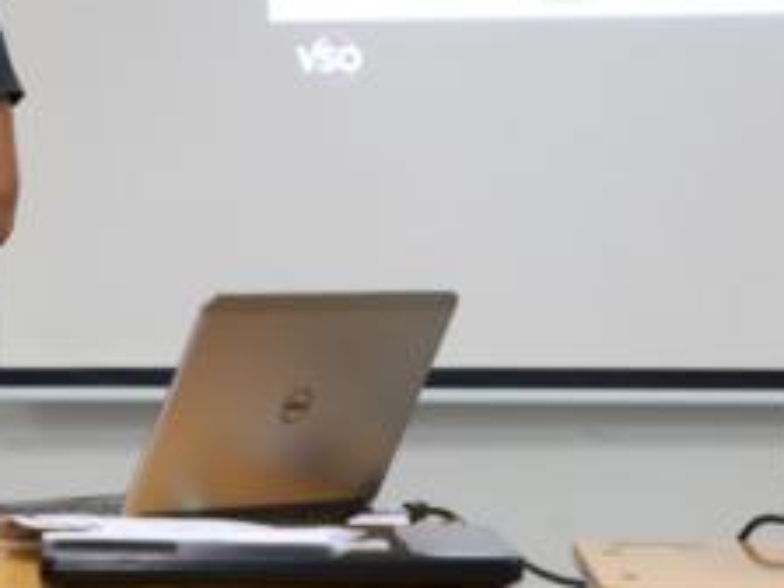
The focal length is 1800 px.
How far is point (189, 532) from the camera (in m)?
1.411
